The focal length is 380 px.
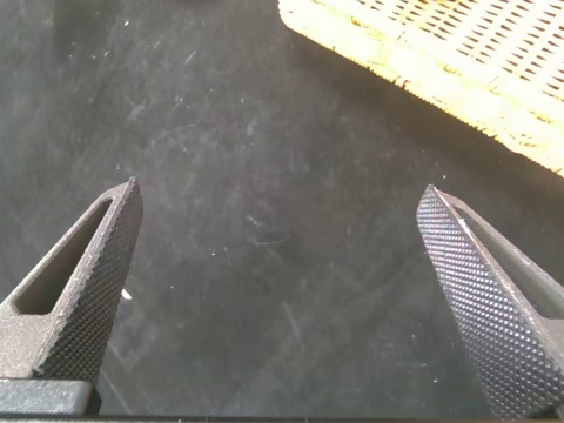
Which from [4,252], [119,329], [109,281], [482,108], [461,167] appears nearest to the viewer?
[109,281]

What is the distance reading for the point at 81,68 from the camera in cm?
38.4

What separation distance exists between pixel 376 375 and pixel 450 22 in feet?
0.802

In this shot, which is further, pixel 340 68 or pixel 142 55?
pixel 142 55

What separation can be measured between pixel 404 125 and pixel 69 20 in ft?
1.233

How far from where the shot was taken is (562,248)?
238 millimetres

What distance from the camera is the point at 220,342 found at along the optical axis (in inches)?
11.54

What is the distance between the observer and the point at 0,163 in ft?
1.310

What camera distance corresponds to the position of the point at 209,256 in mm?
307

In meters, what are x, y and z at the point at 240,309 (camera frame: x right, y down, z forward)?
(-0.033, 0.076, 0.292)

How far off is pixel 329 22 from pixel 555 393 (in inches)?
9.94

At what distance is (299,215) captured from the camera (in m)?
0.290

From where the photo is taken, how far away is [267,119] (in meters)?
0.311

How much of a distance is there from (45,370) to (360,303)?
0.740 ft

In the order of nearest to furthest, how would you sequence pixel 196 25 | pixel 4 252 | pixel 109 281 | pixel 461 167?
pixel 109 281
pixel 461 167
pixel 196 25
pixel 4 252

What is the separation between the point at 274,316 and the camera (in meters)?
0.283

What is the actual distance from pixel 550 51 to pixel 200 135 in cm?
25.2

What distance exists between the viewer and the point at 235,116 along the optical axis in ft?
1.051

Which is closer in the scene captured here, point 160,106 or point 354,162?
point 354,162

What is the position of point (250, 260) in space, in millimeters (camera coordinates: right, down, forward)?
(-25, 38, 296)

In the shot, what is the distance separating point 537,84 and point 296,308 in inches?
8.37

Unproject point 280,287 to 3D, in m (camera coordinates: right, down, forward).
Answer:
(-0.002, 0.057, 0.286)

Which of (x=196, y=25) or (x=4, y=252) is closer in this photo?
(x=196, y=25)
